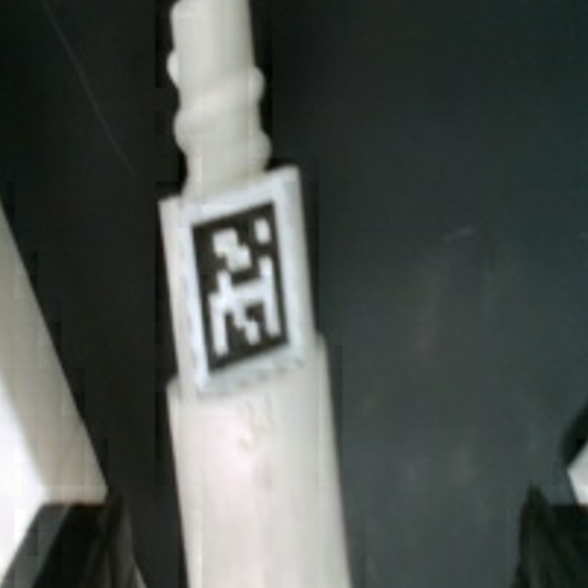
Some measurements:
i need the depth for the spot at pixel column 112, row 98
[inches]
5.2 inches
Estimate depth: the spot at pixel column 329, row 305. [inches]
6.0 inches
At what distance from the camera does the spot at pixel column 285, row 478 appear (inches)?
4.3 inches
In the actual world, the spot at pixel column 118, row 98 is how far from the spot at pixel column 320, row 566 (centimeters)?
9.1 centimeters
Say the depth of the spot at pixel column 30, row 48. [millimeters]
126 millimeters
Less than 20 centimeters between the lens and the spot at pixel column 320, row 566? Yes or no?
Yes
